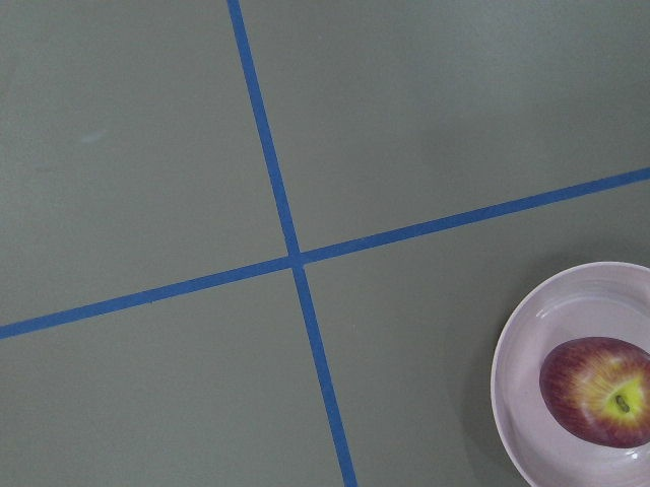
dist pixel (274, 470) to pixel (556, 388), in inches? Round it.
Estimated: 9 inches.

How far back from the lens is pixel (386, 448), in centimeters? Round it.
Close to 38 centimeters.

